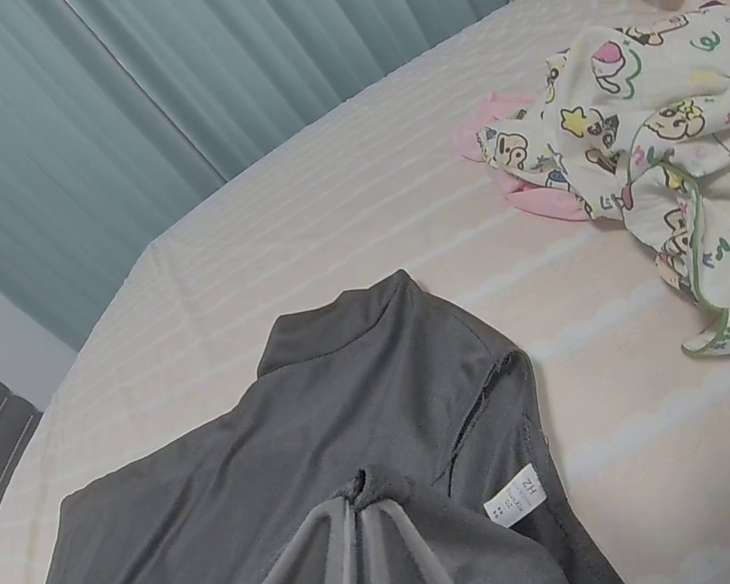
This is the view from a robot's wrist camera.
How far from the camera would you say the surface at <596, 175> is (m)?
0.261 m
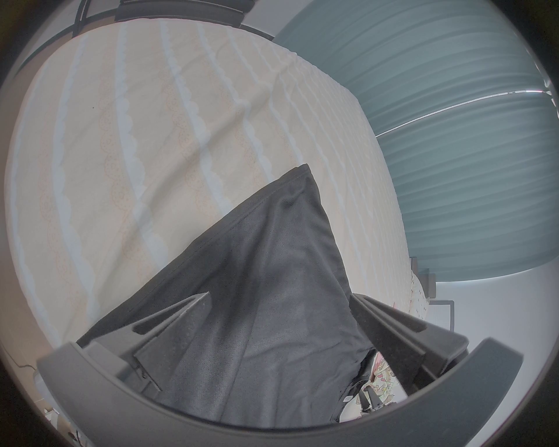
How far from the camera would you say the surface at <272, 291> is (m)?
0.167 m
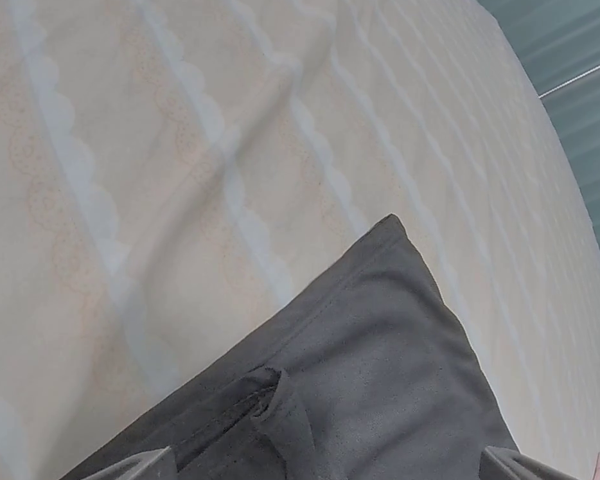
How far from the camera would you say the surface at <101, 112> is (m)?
0.154 m
